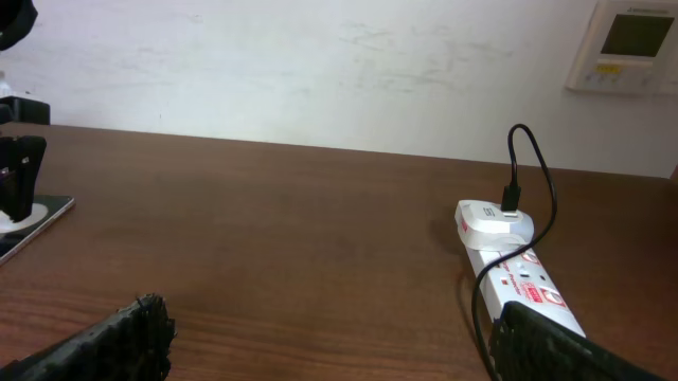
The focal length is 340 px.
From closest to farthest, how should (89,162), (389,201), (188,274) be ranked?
(188,274)
(389,201)
(89,162)

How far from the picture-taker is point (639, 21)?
1.566 ft

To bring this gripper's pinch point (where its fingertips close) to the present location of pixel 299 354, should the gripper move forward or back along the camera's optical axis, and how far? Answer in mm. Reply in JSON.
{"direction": "forward", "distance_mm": 173}

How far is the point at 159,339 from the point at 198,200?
1.254 feet

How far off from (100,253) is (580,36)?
0.690 metres

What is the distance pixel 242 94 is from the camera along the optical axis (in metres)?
0.589

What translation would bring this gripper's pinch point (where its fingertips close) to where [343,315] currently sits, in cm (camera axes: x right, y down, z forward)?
(0.7, 7.7, 20.7)

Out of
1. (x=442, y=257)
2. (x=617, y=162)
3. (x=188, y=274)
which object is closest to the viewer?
(x=188, y=274)

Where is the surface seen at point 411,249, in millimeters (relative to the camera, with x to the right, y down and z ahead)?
(86, 68, 389)

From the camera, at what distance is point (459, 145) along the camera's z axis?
23.86 inches

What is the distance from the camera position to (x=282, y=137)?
2.042 feet

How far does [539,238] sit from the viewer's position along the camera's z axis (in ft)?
1.353

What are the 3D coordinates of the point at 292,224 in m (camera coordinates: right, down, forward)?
(-0.052, 0.043, 0.416)

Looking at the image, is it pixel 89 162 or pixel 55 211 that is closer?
pixel 55 211

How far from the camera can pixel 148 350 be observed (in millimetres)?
85

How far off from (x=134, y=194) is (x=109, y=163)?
0.387 feet

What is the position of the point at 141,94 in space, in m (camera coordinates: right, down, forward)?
(-0.343, -0.167, 0.602)

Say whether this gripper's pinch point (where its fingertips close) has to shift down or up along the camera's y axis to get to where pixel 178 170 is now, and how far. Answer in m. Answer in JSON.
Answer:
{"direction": "up", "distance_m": 0.062}

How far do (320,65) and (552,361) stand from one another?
544mm

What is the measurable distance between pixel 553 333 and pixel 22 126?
0.841 metres

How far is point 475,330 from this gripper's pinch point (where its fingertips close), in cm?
25.3

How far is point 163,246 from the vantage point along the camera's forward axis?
14.42 inches

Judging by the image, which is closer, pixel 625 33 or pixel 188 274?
pixel 188 274

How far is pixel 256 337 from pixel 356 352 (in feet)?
0.267

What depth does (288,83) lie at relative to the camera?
0.574 metres

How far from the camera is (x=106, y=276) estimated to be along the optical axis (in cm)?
32.4

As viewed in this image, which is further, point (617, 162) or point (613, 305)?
point (617, 162)
